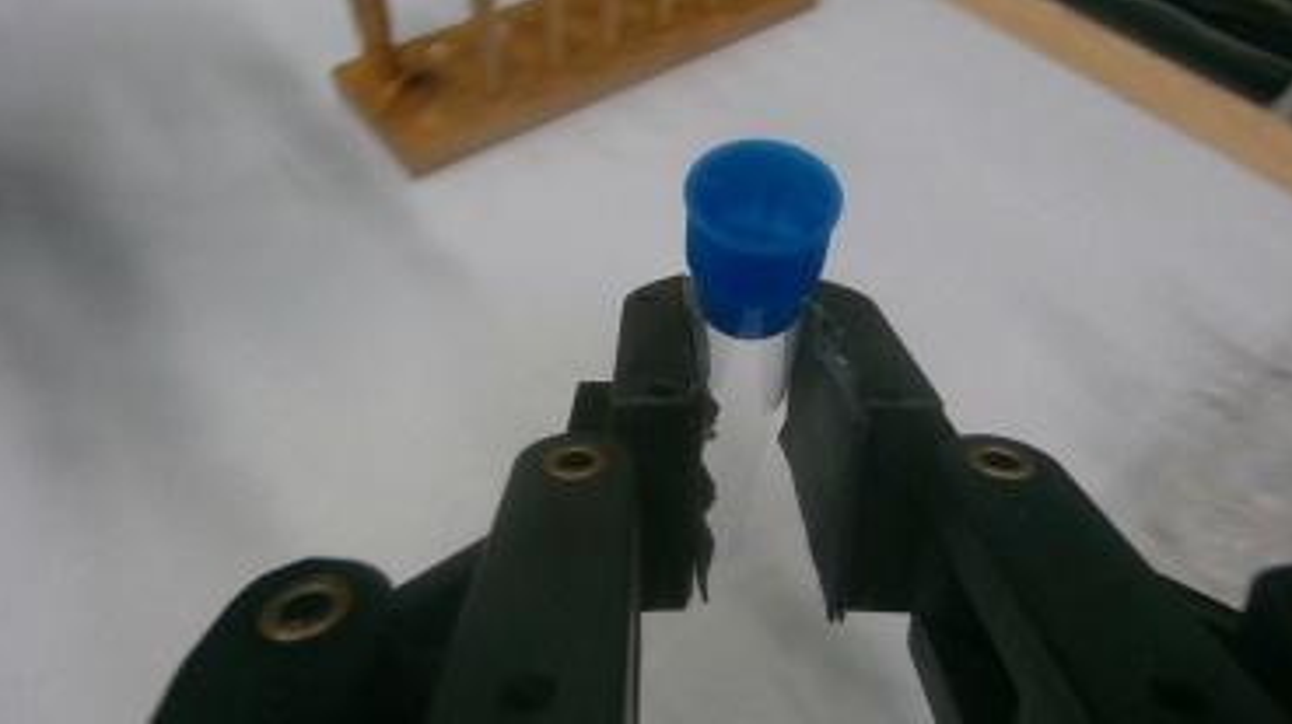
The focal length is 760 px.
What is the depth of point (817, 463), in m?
0.086
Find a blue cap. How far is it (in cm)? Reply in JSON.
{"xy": [765, 197], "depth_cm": 6.9}
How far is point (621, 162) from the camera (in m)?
0.318
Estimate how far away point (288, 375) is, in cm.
24.2
